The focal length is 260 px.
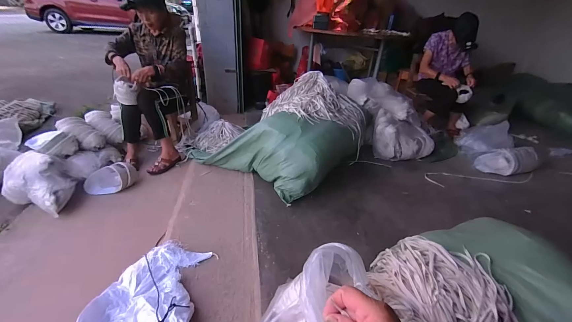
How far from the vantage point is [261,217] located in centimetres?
130.4

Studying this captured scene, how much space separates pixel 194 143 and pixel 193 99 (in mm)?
405

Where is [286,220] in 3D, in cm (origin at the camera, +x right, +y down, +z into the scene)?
(0.1, 30.2, 129.5)

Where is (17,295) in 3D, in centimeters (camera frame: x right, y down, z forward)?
(-101.8, 51.1, 96.9)

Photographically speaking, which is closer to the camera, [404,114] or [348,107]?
[348,107]

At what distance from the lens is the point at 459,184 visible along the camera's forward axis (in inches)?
72.76

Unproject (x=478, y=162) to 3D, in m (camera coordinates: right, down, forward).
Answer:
(1.553, 0.015, 2.067)

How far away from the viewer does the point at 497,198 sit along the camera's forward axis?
1.71 m

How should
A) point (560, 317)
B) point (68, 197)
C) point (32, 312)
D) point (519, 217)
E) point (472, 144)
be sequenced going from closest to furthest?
point (560, 317) < point (32, 312) < point (68, 197) < point (519, 217) < point (472, 144)

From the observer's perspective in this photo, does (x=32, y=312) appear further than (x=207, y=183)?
No

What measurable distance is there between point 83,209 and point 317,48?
2.44m

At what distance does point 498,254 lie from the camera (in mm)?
714

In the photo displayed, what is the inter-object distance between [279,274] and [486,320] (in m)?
0.66

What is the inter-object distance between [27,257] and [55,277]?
147mm

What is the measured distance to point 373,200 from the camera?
4.909 feet

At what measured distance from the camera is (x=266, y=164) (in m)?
1.43

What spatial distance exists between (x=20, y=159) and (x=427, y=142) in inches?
102.47

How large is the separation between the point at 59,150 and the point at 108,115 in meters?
0.45

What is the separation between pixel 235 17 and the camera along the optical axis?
2.19 m

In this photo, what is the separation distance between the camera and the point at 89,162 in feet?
5.11

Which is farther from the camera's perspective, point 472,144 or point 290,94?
point 472,144

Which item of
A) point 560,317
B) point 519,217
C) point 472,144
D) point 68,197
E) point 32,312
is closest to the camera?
point 560,317

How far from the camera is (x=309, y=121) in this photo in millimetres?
1419
